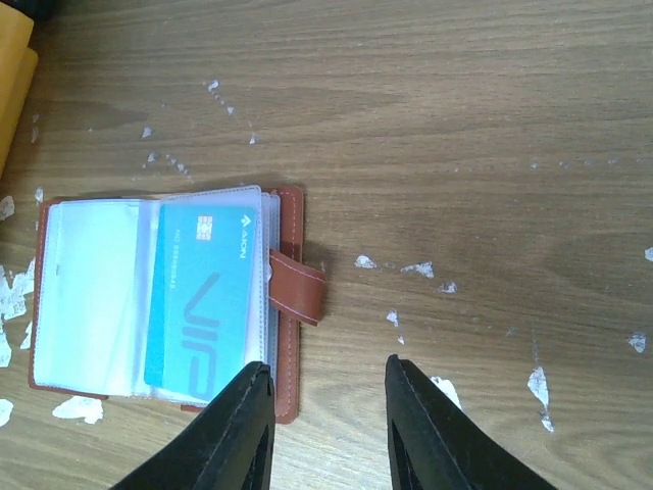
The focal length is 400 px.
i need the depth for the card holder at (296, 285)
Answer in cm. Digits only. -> 16.4
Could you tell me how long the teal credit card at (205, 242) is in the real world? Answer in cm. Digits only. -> 8.4
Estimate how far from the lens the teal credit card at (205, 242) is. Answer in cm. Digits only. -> 17.7
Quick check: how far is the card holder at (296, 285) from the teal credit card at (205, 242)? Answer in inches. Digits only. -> 1.8
